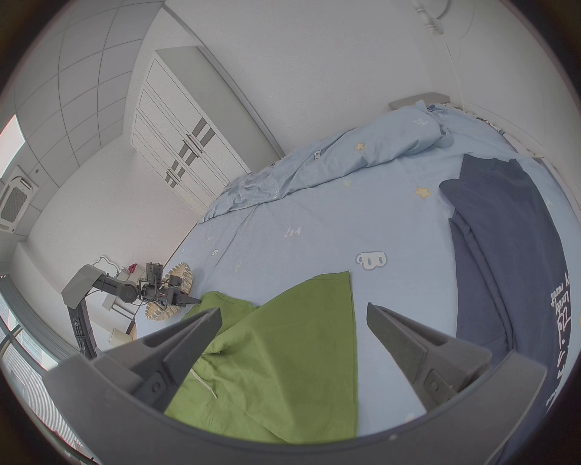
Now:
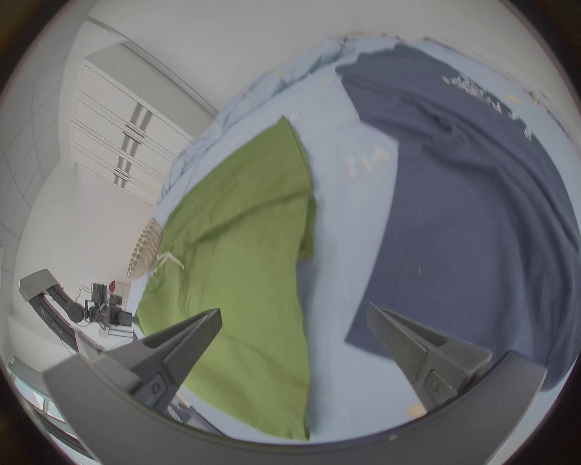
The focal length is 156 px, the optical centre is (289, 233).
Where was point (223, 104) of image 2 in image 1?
[288, 144]
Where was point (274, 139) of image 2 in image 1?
[346, 299]
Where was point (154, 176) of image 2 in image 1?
[204, 190]
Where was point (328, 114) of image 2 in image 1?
[423, 304]
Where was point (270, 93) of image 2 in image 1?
[345, 170]
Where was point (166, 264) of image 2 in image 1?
hidden
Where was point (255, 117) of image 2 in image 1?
[323, 203]
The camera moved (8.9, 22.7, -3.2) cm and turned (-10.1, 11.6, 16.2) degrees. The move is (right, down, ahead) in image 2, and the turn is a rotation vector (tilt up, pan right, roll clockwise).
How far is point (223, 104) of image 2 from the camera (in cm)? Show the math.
In image 1: (288, 144)
Lens distortion: too large to triangulate
Depth by eye ≈ 128.1 cm
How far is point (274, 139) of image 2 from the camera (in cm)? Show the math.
In image 1: (346, 299)
Lens distortion: too large to triangulate
Depth by eye ≈ 28.5 cm
